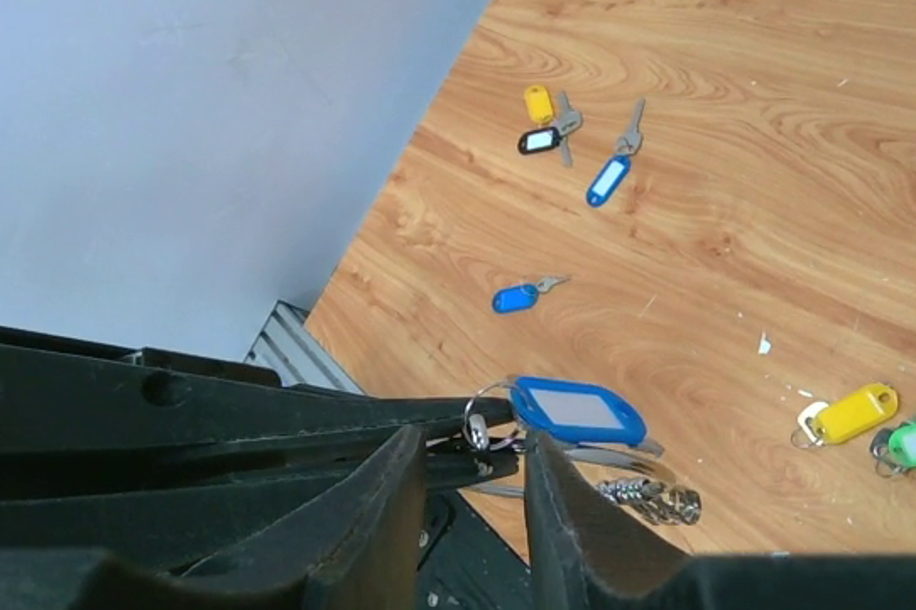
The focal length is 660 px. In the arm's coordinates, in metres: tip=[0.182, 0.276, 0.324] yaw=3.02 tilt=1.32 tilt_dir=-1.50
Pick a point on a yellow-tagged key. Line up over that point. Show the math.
Yellow-tagged key: pixel (869, 406)
Going straight down, the gripper lands at: (812, 556)
Offset right in the image: about 0.047 m
Offset up in the image: about 0.080 m
Image right, in the arm's axes = (cos(yaw), sin(yaw)) = (cos(3.02), sin(3.02)) = (-0.993, 0.121)
Image up, in the arm's axes = (-sin(yaw), cos(yaw)) = (-0.121, -0.993)
Move = offset right * image right + offset up * image up = 0.047 * (-0.993, 0.121) + 0.080 * (-0.121, -0.993) = (-0.056, -0.074) m
New position = tip + move = (0.182, 0.276) + (-0.056, -0.074) = (0.126, 0.202) m
Distance to move = sqrt((-0.056)^2 + (-0.074)^2) = 0.093 m
Lined up before the move (within 0.02 m)? 0.093 >= 0.02, so no
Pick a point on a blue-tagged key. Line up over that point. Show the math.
Blue-tagged key: pixel (519, 296)
Going straight down, the gripper lands at: (812, 556)
Offset right in the image: about -0.199 m
Offset up in the image: about 0.230 m
Image right, in the arm's axes = (cos(yaw), sin(yaw)) = (cos(3.02), sin(3.02)) = (-0.993, 0.121)
Image up, in the arm's axes = (-sin(yaw), cos(yaw)) = (-0.121, -0.993)
Move = offset right * image right + offset up * image up = -0.199 * (-0.993, 0.121) + 0.230 * (-0.121, -0.993) = (0.170, -0.252) m
New position = tip + move = (0.182, 0.276) + (0.170, -0.252) = (0.352, 0.024) m
Distance to move = sqrt(0.170^2 + (-0.252)^2) = 0.304 m
Lined up before the move (within 0.02 m)? 0.304 >= 0.02, so no
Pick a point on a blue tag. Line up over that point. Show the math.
Blue tag: pixel (577, 413)
Going straight down, the gripper lands at: (812, 556)
Offset right in the image: about 0.016 m, ignoring height (the point only appears left of the landing spot because of the viewpoint)
Offset up in the image: about 0.010 m
Image right, in the arm's axes = (cos(yaw), sin(yaw)) = (cos(3.02), sin(3.02)) = (-0.993, 0.121)
Image up, in the arm's axes = (-sin(yaw), cos(yaw)) = (-0.121, -0.993)
Move = offset right * image right + offset up * image up = 0.016 * (-0.993, 0.121) + 0.010 * (-0.121, -0.993) = (-0.017, -0.008) m
New position = tip + move = (0.182, 0.276) + (-0.017, -0.008) = (0.165, 0.268) m
Distance to move = sqrt((-0.017)^2 + (-0.008)^2) = 0.019 m
Lined up before the move (within 0.02 m)? 0.019 < 0.02, so yes
